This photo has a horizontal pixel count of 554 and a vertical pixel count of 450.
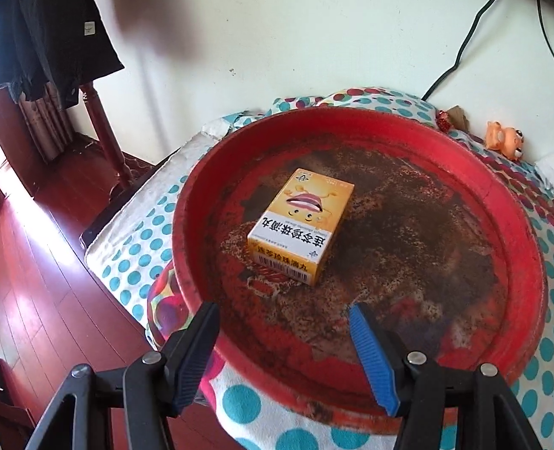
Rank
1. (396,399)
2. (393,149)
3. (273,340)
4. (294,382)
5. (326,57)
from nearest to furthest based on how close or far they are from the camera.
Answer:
1. (396,399)
2. (294,382)
3. (273,340)
4. (393,149)
5. (326,57)

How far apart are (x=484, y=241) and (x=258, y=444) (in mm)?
260

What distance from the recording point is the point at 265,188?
9.91 inches

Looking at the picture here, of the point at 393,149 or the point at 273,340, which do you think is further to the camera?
the point at 393,149

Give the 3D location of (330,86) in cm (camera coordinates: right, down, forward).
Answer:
(10.6, -28.2, 47.1)

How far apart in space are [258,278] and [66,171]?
6.722 ft

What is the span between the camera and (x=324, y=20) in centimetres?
37.3

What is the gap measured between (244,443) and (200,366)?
87 millimetres

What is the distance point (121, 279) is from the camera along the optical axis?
357 mm

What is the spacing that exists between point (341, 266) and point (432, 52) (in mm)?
401

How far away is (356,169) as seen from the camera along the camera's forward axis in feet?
0.885

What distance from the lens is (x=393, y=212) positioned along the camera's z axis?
0.227m

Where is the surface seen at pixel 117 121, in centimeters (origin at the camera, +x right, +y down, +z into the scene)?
(-83.1, -54.5, 110.6)

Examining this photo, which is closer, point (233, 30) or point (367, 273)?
point (367, 273)

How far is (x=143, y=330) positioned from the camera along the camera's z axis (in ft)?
2.447

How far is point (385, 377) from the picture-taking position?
0.218 ft

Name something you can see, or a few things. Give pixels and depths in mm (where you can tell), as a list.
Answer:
- yellow box [301,225]: 179 mm
- red wood floor [11,282]
- red tray [518,240]

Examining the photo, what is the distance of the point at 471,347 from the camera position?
137mm
